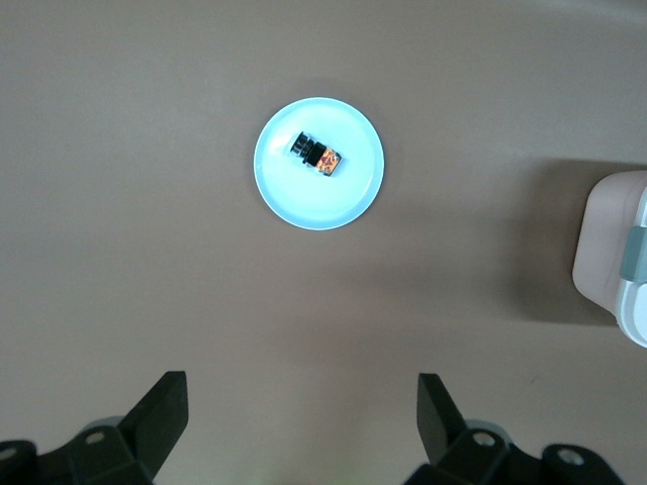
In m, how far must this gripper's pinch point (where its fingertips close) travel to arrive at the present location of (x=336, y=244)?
0.443

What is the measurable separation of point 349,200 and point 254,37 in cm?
26.2

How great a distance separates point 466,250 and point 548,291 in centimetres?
15.4

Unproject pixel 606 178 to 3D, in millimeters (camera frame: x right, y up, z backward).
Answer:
(410, 101, -570)

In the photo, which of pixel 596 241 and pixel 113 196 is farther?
pixel 113 196

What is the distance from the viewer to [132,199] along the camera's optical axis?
58.4 centimetres

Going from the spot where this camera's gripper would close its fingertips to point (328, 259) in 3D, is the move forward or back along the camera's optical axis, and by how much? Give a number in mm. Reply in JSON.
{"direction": "forward", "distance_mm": 442}

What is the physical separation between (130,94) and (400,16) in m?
0.395

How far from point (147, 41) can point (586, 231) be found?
0.687 metres

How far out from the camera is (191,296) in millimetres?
615

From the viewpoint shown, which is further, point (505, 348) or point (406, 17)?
point (505, 348)

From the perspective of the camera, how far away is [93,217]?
23.16 inches

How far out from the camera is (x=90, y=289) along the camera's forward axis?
2.004 feet

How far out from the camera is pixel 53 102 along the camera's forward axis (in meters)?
0.554

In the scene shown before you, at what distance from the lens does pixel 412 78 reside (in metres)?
0.554

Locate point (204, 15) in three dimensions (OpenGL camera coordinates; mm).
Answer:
(-168, 318, -534)

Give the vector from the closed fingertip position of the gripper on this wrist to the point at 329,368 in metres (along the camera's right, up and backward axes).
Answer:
(0.014, -0.137, -0.479)

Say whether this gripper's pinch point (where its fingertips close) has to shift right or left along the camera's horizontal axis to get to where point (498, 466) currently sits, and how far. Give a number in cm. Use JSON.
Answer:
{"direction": "right", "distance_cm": 5.2}

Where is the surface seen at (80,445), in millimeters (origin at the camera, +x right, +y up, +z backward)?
(-64, -52, -101)

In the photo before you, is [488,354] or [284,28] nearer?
[284,28]

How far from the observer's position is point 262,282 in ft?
2.010

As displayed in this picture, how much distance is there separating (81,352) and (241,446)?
307mm

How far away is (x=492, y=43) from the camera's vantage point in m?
0.546

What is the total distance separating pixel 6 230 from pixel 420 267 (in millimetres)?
635

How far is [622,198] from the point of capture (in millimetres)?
509
